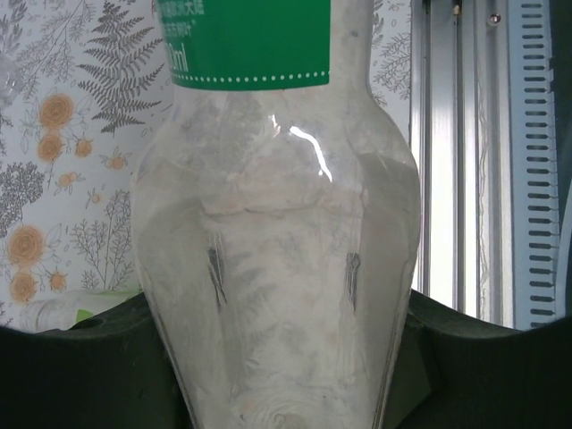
<question>the spot at 49,231 vs the spot at 499,286, which is further away</question>
<answer>spot at 49,231</answer>
<question>What distance separates the spot at 419,132 from the spot at 25,249, in centimetres? Leave out the unit.</question>
<answer>41.0</answer>
<question>Please tell me the depth of the spot at 25,249 as seen from the camera. Report lengths in centimetres. Leave out the unit.</question>
<answer>35.6</answer>
<question>How far does the spot at 419,132 lie from the point of view of this shot, in centimetres? Leave out the unit.</question>
<answer>32.9</answer>
